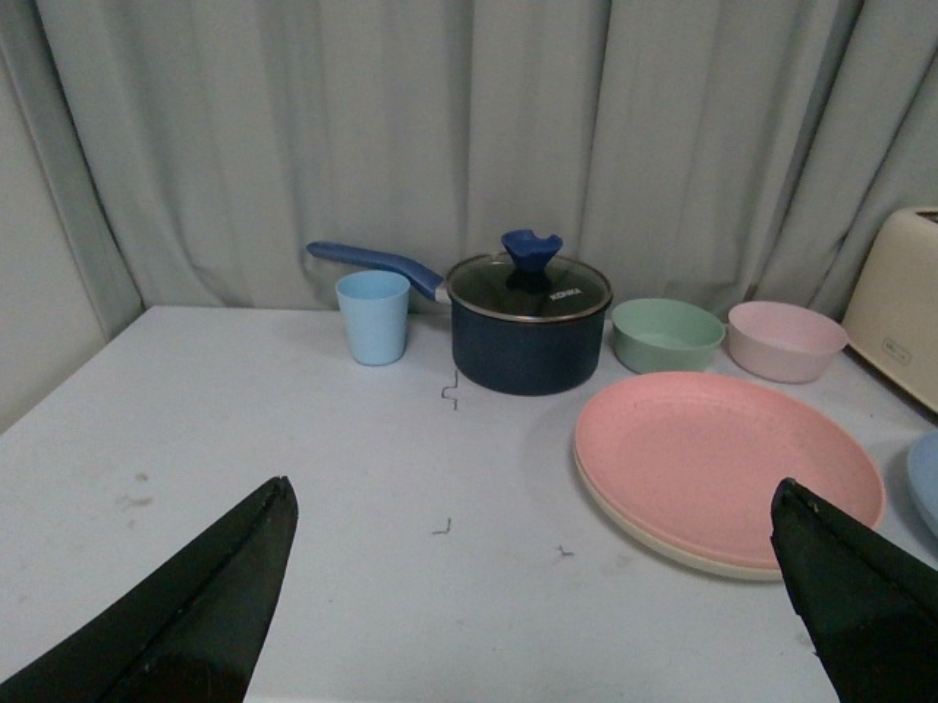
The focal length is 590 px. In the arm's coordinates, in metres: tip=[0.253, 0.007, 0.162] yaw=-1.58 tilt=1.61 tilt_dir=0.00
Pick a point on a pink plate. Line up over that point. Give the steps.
Pink plate: at (685, 453)
Going straight down, the gripper lands: below the image
Error right in the image ≈ 0.183 m
Error up in the image ≈ 0.325 m
Image right, in the arm's axes = (cos(yaw), sin(yaw)) = (cos(-1.58), sin(-1.58)) = (-0.009, -1.000)
Image up, in the arm's axes = (-sin(yaw), cos(yaw)) = (1.000, -0.009)
Move = error right · image right + error up · image up = 0.183 · (-0.009, -1.000) + 0.325 · (1.000, -0.009) = (0.323, -0.186) m
Target = tip + move = (0.253, 0.007) + (0.323, -0.186) = (0.576, -0.179) m
Distance to move = √(0.323² + (-0.186)²) = 0.373 m
Lined up before moving (within 0.02 m)? 0.373 ≥ 0.02, so no
